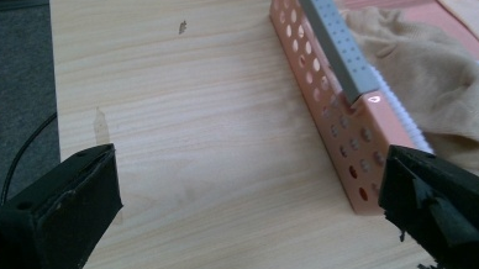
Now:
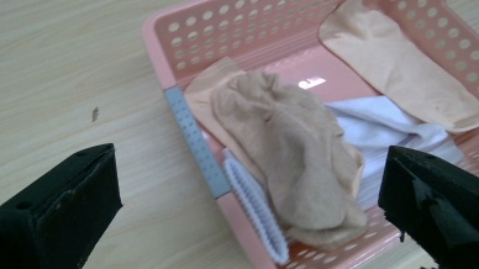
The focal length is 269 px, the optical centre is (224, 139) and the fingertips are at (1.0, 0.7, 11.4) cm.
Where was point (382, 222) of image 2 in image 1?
out of view
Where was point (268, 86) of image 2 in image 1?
[388, 21]
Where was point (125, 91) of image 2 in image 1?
[217, 11]
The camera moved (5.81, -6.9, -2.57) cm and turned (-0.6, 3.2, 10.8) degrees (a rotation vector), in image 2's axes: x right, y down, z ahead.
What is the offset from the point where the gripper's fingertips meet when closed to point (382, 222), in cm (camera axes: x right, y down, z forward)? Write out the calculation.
Match in image 1: out of view, so can't triangulate
Depth by eye ≈ 17.4 cm
Right of the camera = (x − centre x) × depth ÷ focal length = (382 − 224) × 17.4 ÷ 269 = 10.2 cm
Down from the camera = (y − centre y) × depth ÷ focal length = (222 − 139) × 17.4 ÷ 269 = 5.4 cm
From the fingertips = (right, down, depth) − fingertips = (10.2, 5.4, 17.4) − (1.0, 0.7, 11.4) = (9.2, 4.7, 6.0) cm
Would closing now pinch that exact spot? no
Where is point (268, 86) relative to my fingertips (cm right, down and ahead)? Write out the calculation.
Match in image 1: (388, 21)
Lens distortion: small
Corrected for the turn = (388, 21) rotated by (0.6, -3.2, -10.8) degrees = (345, -5)
Shift in y = -5 − 86 = -91 px
Pixels from centre = -5 − 139 = -144 px
Depth = (focal length × move down − pixels from centre × move ahead) ÷ shift = (269 × (-6.9) − (-144) × (-2.57)) ÷ (-91) = (-1856.1 − 370.08) ÷ (-91) = -2226.18 ÷ (-91) = 24.5 cm
Right of the camera = (x − centre x) × depth ÷ focal length = (268 − 224) × 24.5 ÷ 269 = 4.0 cm
Down from the camera = (y − centre y) × depth ÷ focal length = (86 − 139) × 24.5 ÷ 269 = -4.8 cm
From the fingertips = (right, down, depth) − fingertips = (4.0, -4.8, 24.5) − (1.0, 0.7, 11.4) = (3.0, -5.5, 13.1) cm
Would closing now pinch that exact spot? no
